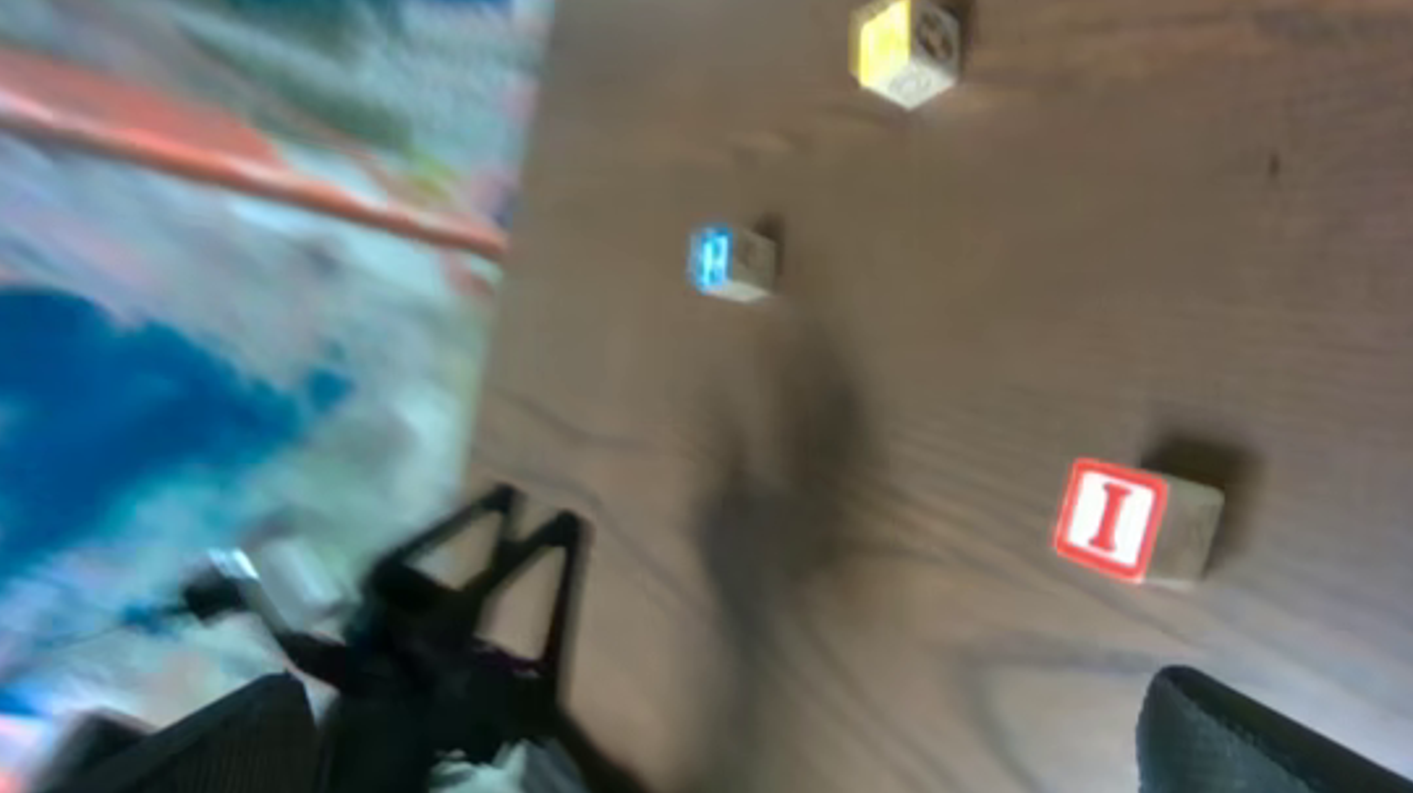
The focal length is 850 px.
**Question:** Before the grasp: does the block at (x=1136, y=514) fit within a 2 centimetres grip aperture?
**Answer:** no

